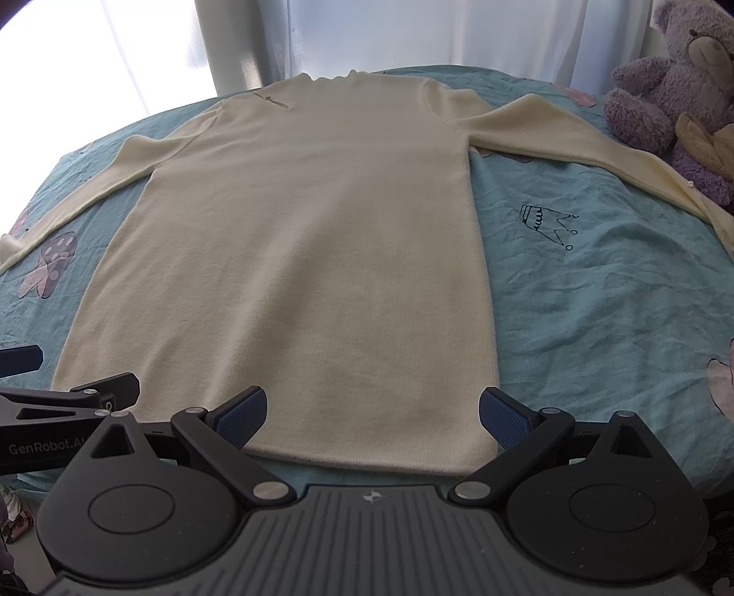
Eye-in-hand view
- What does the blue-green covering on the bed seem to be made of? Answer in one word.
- Fabric
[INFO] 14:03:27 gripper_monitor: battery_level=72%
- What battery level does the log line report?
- The log line reports a battery level of 72%.
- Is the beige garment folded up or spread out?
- The beige garment is spread out flat with its sleeves stretched to the sides.
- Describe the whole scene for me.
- A beige long-sleeved top is laid out on a bed with a teal printed sheet, and a purple teddy bear sits at the upper right. Pale curtains hang behind the bed, with bright light coming through at the left. Black gripper parts fill the bottom of the view.
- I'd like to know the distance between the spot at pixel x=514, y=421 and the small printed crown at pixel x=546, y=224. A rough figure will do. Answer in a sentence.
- The vector from the spot at pixel x=514, y=421 to the small printed crown at pixel x=546, y=224 has a length of 23 cm.
